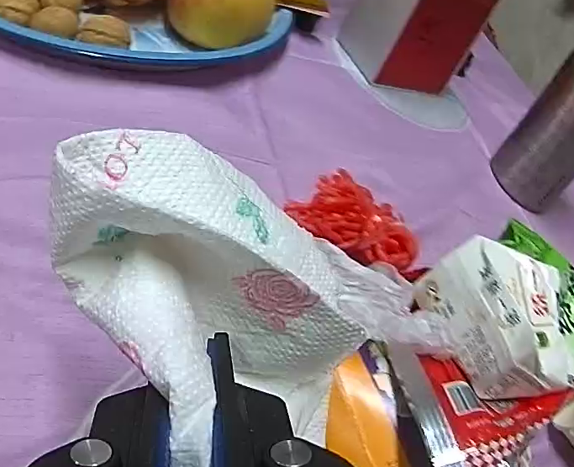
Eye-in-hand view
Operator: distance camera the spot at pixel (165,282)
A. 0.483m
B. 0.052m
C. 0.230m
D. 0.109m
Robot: D. 0.109m
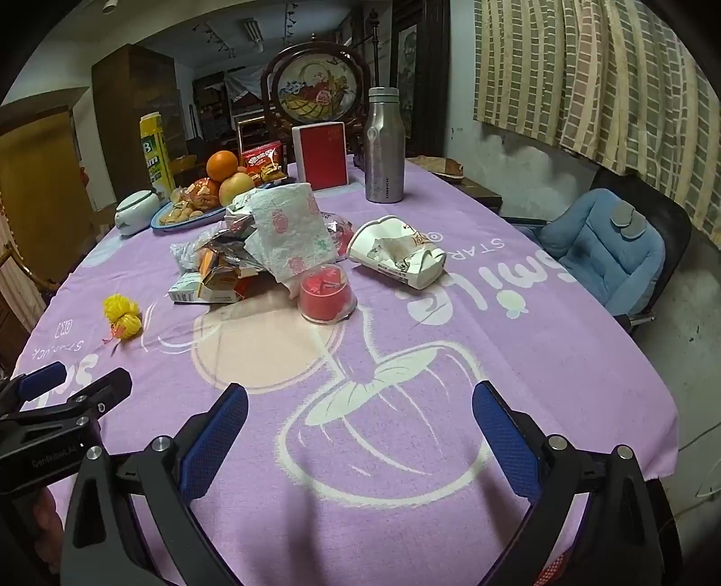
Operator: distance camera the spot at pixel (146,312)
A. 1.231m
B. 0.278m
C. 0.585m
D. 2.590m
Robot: B. 0.278m
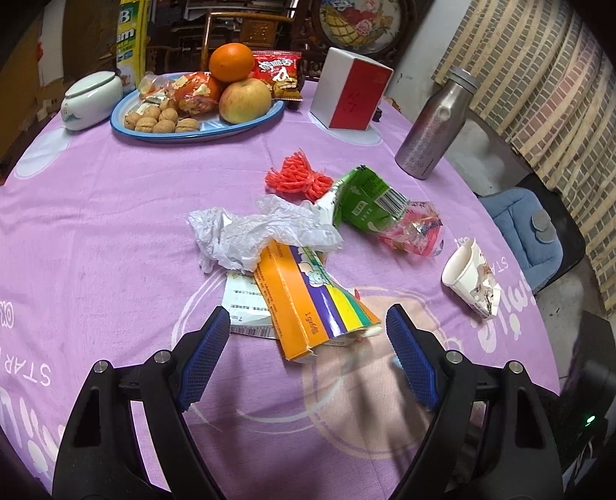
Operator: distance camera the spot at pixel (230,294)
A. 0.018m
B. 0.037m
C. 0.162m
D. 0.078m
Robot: C. 0.162m
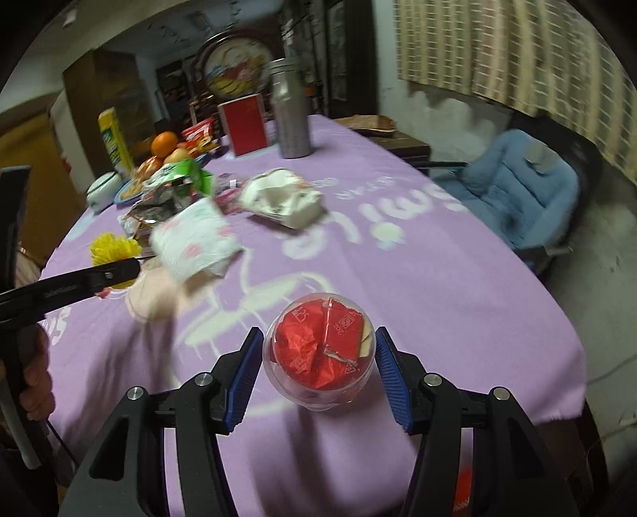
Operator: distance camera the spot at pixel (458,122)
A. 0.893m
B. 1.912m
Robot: A. 0.893m
